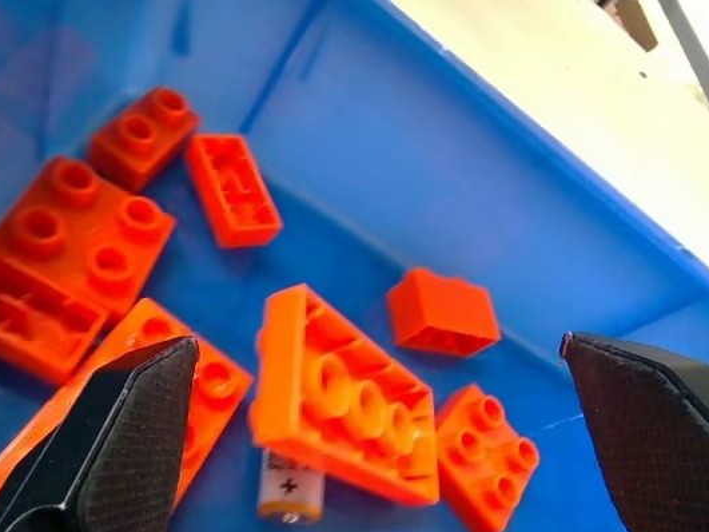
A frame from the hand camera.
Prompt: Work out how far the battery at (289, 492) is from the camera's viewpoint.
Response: 0.122 m.

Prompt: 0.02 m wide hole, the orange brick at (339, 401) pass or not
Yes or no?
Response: No.

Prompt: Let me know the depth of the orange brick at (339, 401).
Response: 0.119 m.

